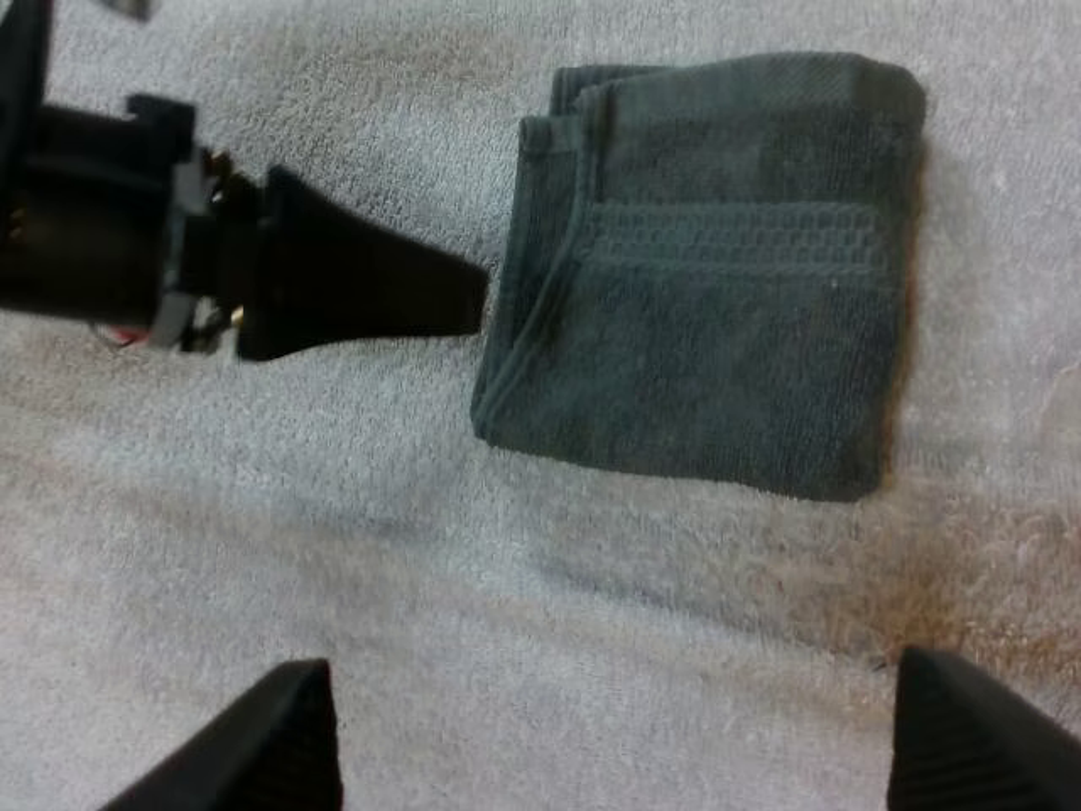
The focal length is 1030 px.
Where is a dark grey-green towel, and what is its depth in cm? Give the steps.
Location: (700, 321)
Edges: (672, 475), (731, 62)
Size in the image = √((731 - 672)² + (475 - 62)²) = 417 px
True size ≈ 14.7 cm
Depth = focal length · true size / size in the image = 1030 · 14.7 / 417 = 36.3 cm
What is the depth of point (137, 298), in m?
0.287
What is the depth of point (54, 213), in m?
0.268
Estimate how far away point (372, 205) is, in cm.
44.1
